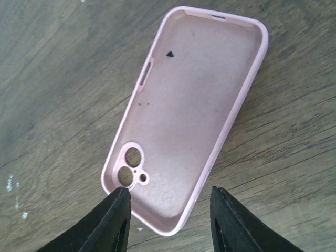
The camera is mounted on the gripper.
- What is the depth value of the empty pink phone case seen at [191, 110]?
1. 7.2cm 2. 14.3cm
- 2
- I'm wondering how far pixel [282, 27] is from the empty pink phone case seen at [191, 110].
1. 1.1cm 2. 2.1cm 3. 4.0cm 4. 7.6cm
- 4
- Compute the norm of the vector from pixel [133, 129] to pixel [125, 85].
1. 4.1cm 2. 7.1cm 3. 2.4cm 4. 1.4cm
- 1
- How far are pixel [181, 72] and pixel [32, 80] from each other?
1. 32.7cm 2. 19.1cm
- 2
